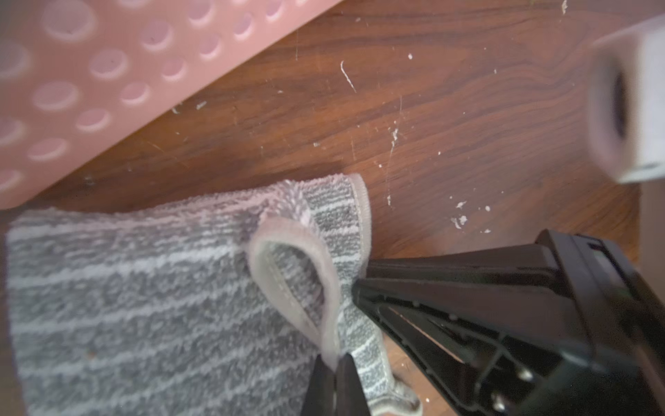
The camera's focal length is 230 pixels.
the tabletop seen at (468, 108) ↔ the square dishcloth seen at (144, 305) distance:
191 millimeters.
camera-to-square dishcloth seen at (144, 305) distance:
77 millimeters.
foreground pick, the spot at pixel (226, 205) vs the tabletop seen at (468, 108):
The spot at pixel (226, 205).
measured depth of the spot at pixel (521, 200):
174 millimeters.
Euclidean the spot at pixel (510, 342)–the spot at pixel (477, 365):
20 millimeters.
